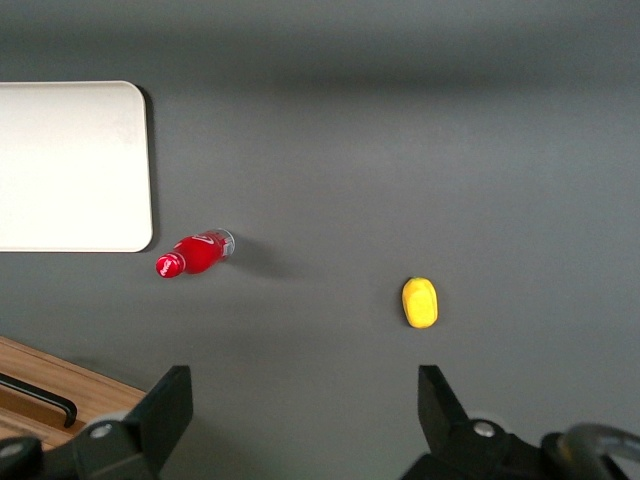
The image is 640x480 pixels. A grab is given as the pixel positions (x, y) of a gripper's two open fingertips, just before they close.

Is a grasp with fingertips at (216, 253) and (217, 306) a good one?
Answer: No

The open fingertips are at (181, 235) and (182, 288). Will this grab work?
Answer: Yes

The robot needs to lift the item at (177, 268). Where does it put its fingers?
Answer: [[174, 241], [192, 277]]

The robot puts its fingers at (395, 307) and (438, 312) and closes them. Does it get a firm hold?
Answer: Yes

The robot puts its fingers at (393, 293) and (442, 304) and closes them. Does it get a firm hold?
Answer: Yes

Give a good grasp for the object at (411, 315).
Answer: [[395, 299], [439, 299]]

